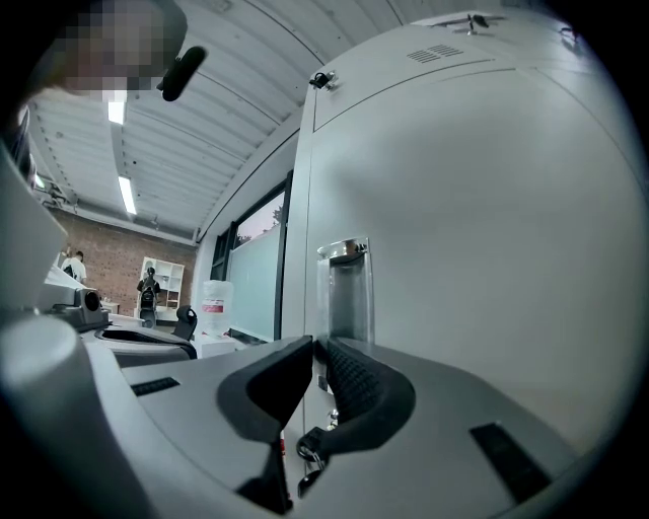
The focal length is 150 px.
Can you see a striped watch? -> No
